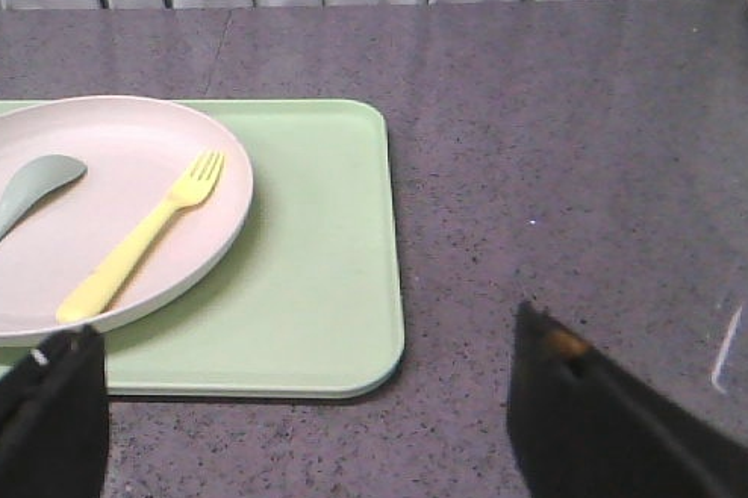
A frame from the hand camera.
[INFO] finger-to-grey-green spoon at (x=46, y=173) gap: 396 millimeters.
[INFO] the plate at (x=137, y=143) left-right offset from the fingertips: 111 millimeters to the left.
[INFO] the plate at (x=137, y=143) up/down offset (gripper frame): 90 millimeters down.
